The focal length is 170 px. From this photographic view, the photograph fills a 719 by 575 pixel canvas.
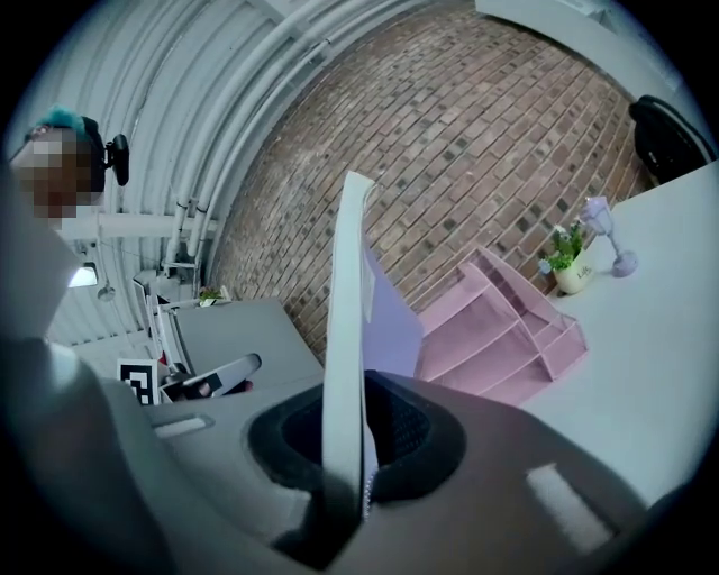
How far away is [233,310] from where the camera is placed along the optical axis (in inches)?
23.98

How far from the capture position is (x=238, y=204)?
3.601ft

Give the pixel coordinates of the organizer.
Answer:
[506, 327]

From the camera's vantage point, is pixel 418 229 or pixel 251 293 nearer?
pixel 418 229

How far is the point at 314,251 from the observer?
78.4 cm

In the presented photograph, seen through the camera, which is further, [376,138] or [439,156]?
[376,138]

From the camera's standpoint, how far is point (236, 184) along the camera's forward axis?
1078 mm

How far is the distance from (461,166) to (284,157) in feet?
3.135

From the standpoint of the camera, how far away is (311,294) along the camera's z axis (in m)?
0.821

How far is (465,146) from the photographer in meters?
0.443

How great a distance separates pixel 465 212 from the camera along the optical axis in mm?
486

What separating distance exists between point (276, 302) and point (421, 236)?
29.17 inches

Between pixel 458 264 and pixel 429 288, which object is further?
pixel 429 288

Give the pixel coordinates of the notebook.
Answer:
[345, 327]

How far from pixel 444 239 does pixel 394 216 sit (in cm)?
19.9

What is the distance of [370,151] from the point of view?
603mm

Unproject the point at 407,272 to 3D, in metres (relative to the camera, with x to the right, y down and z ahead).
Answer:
(0.174, -0.057, 0.600)

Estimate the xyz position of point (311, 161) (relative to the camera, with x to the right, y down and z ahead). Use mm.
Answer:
(-245, -657, 740)

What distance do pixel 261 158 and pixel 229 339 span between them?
121.3 centimetres
